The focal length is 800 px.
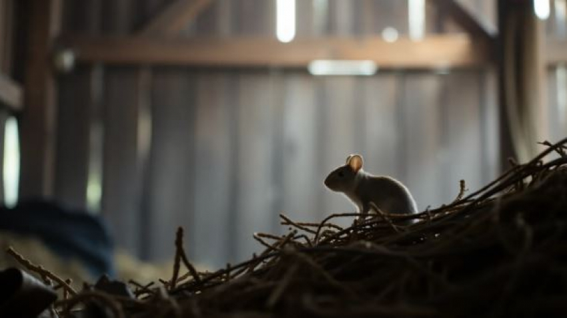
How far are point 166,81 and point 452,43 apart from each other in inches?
58.0

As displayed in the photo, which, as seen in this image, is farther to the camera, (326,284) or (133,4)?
(133,4)

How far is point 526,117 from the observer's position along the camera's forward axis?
3373 mm

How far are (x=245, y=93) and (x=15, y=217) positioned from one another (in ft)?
4.33

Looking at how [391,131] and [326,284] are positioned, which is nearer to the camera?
[326,284]

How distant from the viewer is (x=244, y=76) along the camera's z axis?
4145 mm

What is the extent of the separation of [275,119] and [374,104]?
516mm

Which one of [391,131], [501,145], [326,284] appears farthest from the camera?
[391,131]

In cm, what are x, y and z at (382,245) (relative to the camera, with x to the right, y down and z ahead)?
(11, 9, 87)

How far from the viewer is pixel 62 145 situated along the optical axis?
13.7ft

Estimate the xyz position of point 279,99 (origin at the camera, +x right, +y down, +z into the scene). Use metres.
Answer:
(-0.02, -0.31, 4.15)

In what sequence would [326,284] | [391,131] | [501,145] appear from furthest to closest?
[391,131] → [501,145] → [326,284]

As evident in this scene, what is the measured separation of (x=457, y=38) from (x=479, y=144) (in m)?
0.54

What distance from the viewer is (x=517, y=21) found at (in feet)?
11.2

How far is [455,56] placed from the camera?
156 inches

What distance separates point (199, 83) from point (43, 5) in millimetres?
882

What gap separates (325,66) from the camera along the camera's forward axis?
13.5 feet

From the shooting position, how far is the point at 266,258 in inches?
35.7

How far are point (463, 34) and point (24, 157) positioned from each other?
229 centimetres

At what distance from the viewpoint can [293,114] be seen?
4.14m

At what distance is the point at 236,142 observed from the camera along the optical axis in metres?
4.13

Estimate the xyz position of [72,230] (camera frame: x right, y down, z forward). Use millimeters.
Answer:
(-951, 323, 3594)

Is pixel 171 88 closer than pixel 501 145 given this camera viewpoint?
No
